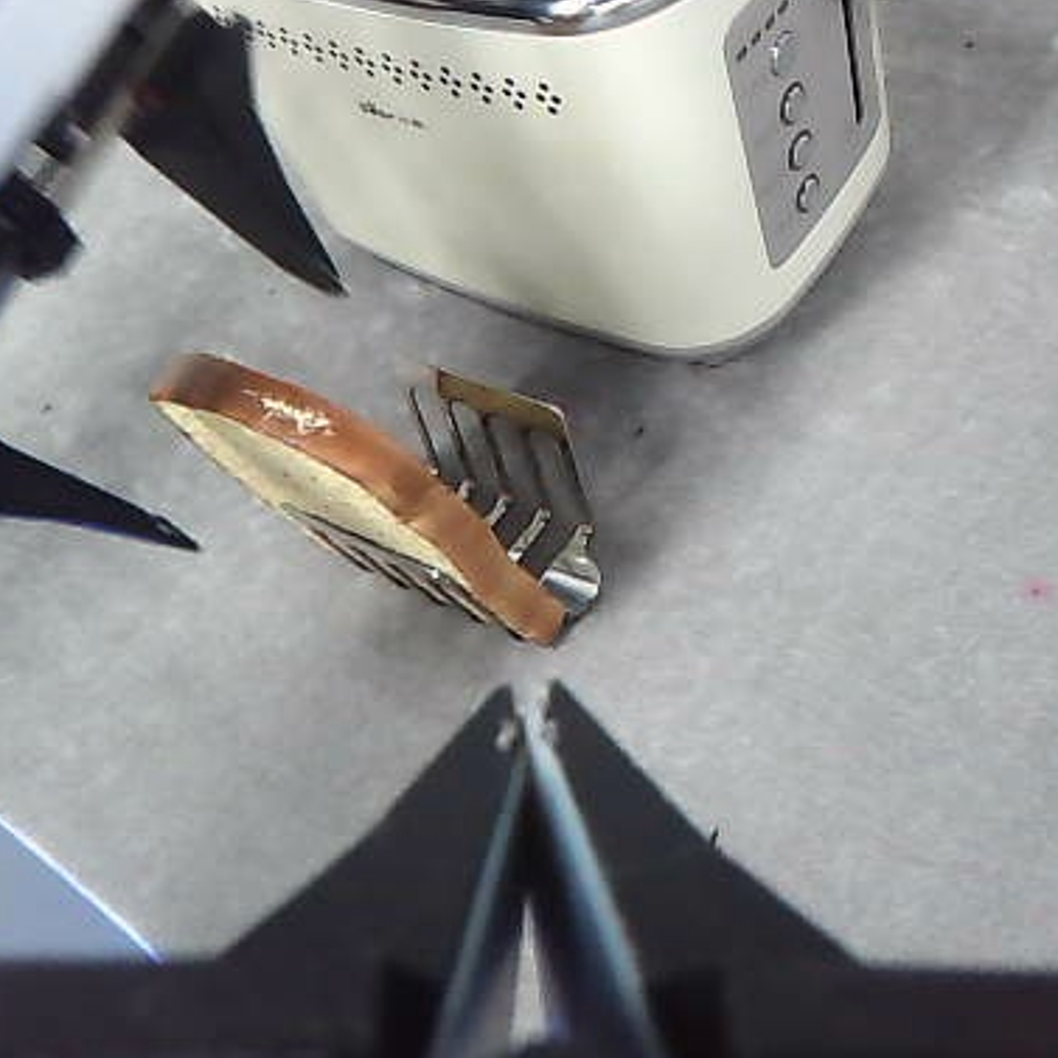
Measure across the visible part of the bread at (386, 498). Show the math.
True size ≈ 13.4 cm
Edges: (161, 380), (531, 575)
Apparent size = √((531 − 161)² + (575 − 380)²) = 418 px
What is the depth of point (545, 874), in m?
0.11
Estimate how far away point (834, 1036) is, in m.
0.05
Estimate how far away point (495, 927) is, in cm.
9.6
